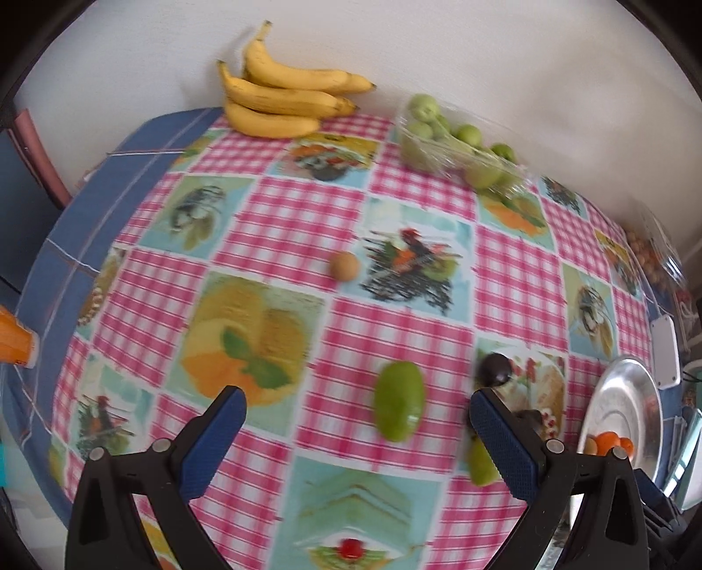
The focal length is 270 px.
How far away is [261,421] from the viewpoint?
180 millimetres

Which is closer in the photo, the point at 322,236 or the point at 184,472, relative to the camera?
the point at 184,472

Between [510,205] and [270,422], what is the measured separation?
36.0 cm

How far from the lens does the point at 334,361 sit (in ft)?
0.666

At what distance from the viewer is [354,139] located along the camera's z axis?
32.0cm

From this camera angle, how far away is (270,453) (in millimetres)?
171

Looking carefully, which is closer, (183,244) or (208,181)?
(183,244)

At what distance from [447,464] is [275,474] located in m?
0.131

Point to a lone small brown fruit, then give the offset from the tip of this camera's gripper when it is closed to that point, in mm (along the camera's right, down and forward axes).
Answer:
(345, 265), offset (-8, -69, 83)

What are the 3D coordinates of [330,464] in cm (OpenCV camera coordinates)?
(-1.9, 11.3, 17.1)

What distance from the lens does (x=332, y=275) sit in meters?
0.219

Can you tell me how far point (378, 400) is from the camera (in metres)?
0.170

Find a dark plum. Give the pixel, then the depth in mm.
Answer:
(494, 367), 188 mm

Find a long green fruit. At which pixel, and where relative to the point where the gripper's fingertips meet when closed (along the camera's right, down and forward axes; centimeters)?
[399,406], offset (2.8, 2.8, 3.3)

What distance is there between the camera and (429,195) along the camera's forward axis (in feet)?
0.910

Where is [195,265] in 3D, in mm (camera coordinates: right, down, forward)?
(-156, -42, 226)

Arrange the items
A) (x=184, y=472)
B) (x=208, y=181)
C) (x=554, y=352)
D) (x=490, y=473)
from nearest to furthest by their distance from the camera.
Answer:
1. (x=184, y=472)
2. (x=490, y=473)
3. (x=554, y=352)
4. (x=208, y=181)

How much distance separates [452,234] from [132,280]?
0.344 m

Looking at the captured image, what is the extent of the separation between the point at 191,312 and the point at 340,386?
0.145 m

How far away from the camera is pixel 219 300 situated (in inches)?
8.44
